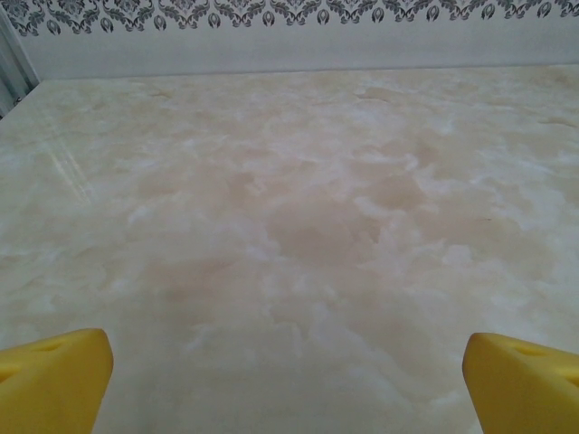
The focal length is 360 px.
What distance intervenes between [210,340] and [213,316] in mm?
14

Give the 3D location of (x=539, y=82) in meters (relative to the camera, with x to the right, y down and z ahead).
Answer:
(0.257, -0.138, 0.353)

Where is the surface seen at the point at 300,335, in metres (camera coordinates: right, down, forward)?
(0.009, 0.058, 0.177)

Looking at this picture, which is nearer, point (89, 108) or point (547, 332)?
point (547, 332)

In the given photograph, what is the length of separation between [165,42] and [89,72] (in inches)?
3.96

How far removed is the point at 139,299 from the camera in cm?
19.5

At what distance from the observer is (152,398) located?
0.520ft

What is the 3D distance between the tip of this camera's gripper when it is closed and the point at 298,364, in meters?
0.081

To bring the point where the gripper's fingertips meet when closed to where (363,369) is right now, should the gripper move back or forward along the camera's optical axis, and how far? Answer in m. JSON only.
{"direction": "forward", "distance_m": 0.071}

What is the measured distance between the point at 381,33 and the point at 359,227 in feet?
0.917

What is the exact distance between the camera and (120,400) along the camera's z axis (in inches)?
6.23

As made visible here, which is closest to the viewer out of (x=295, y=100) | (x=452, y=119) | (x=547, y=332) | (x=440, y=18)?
(x=547, y=332)

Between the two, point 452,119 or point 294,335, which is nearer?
point 294,335

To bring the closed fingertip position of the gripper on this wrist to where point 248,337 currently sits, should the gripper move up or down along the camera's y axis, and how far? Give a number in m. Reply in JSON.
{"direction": "down", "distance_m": 0.024}

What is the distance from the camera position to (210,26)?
1.285 feet

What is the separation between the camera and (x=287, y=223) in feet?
0.758

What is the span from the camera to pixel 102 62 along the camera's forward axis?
16.14 inches

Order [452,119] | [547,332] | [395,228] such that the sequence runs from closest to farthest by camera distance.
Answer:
[547,332] → [395,228] → [452,119]

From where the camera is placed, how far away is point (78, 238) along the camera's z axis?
0.228m

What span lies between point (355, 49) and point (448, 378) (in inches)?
14.22

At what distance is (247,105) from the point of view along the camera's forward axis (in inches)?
13.42

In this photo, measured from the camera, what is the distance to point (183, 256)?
215mm

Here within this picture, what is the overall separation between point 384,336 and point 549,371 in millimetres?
109

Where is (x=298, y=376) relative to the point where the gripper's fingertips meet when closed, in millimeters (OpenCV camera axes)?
(6, 38, 70)

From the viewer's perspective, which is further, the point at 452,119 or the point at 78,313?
the point at 452,119

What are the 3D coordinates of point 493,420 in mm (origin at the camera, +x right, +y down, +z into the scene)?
(49, 47, 83)

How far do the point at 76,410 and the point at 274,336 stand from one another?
0.349ft
